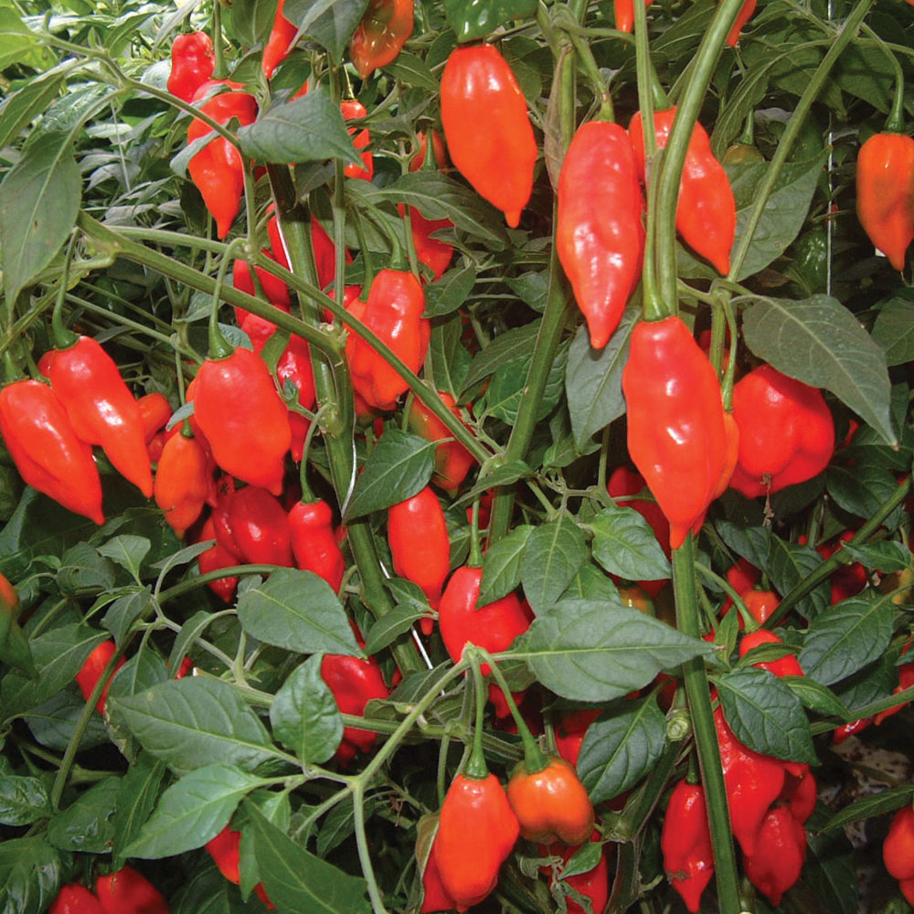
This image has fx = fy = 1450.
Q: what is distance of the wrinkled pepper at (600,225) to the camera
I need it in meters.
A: 0.471 m.
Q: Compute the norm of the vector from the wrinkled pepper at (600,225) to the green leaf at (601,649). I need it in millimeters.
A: 145 mm.
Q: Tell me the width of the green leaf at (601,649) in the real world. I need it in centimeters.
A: 3.4 cm.
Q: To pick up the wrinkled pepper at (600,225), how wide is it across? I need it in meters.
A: 0.027 m.
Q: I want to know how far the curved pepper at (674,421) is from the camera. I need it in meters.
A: 0.468 m.
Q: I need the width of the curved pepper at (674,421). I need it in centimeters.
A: 3.1 cm.
